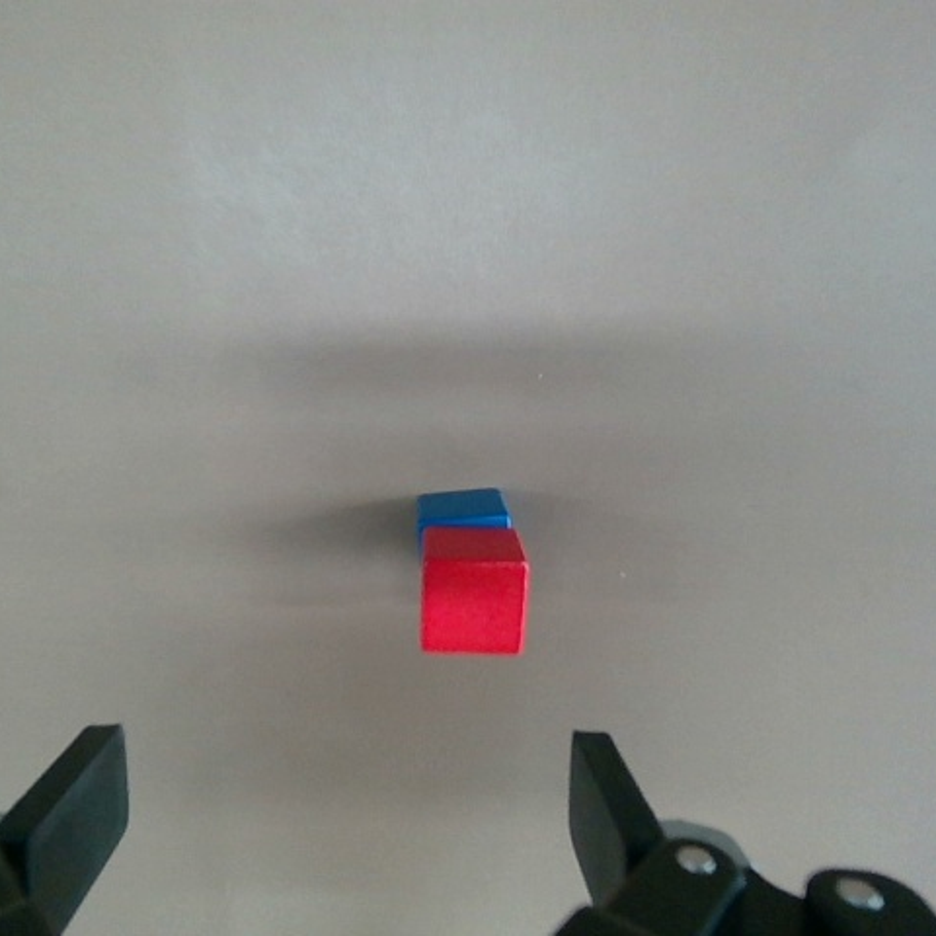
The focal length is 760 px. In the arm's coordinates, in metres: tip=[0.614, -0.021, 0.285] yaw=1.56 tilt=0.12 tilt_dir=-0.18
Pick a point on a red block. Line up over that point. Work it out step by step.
Red block: at (474, 570)
Going straight down, the gripper lands at: (391, 458)
Error right in the picture ≈ 0.041 m
Error up in the picture ≈ -0.033 m
Picture right, in the arm's axes = (cos(yaw), sin(yaw)) = (cos(1.56), sin(1.56)) = (0.011, 1.000)
Picture up, in the arm's axes = (-sin(yaw), cos(yaw)) = (-1.000, 0.011)
Move = error right * picture right + error up * picture up = 0.041 * (0.011, 1.000) + (-0.033) * (-1.000, 0.011) = (0.033, 0.041) m
New position = tip + move = (0.614, -0.021) + (0.033, 0.041) = (0.647, 0.020) m
Distance to move = sqrt(0.033^2 + 0.041^2) = 0.053 m
Lined up before the move (within 0.02 m)? 0.053 >= 0.02, so no
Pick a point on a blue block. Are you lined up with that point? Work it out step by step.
Blue block: at (449, 507)
Going straight down, the gripper lands at: (391, 458)
Error right in the picture ≈ 0.033 m
Error up in the picture ≈ -0.022 m
Picture right, in the arm's axes = (cos(yaw), sin(yaw)) = (cos(1.56), sin(1.56)) = (0.011, 1.000)
Picture up, in the arm's axes = (-sin(yaw), cos(yaw)) = (-1.000, 0.011)
Move = error right * picture right + error up * picture up = 0.033 * (0.011, 1.000) + (-0.022) * (-1.000, 0.011) = (0.022, 0.033) m
New position = tip + move = (0.614, -0.021) + (0.022, 0.033) = (0.636, 0.012) m
Distance to move = sqrt(0.022^2 + 0.033^2) = 0.040 m
Lined up (within 0.02 m)? 0.040 >= 0.02, so no
